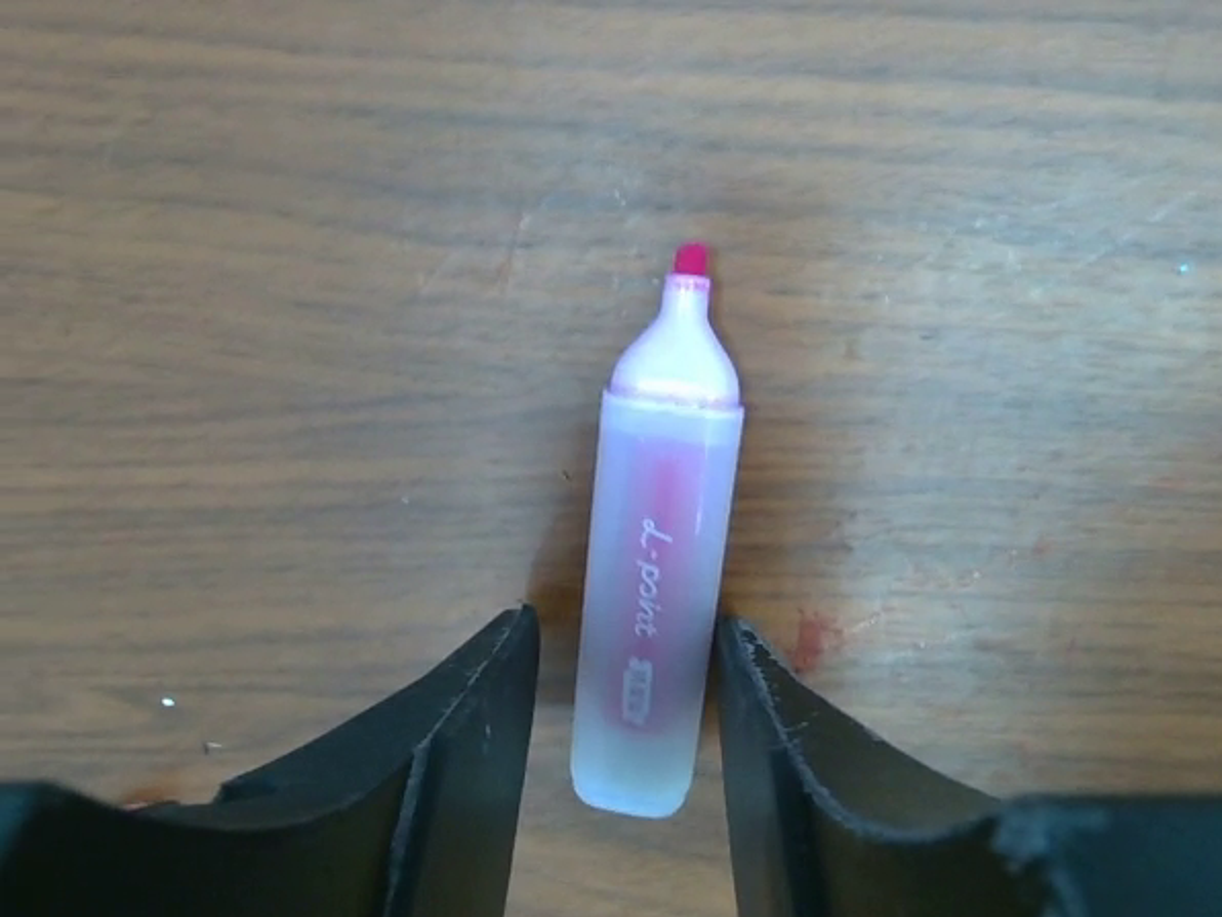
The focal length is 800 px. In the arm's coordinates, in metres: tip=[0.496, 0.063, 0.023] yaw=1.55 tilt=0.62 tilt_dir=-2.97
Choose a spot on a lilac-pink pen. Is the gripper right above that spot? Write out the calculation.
Lilac-pink pen: pixel (663, 493)
Where the gripper would land: (625, 630)
Gap right in the image ~ 0.007 m
Gap up in the image ~ 0.028 m
Image right, in the arm's axes = (cos(yaw), sin(yaw)) = (cos(1.55), sin(1.55)) = (0.021, 1.000)
Image up, in the arm's axes = (-sin(yaw), cos(yaw)) = (-1.000, 0.021)
Move = gap right * image right + gap up * image up = 0.007 * (0.021, 1.000) + 0.028 * (-1.000, 0.021) = (-0.028, 0.008) m
New position = tip + move = (0.496, 0.063) + (-0.028, 0.008) = (0.468, 0.071) m
Length of the move = sqrt((-0.028)**2 + 0.008**2) = 0.029 m
Lined up (within 0.02 m)? 0.029 >= 0.02, so no
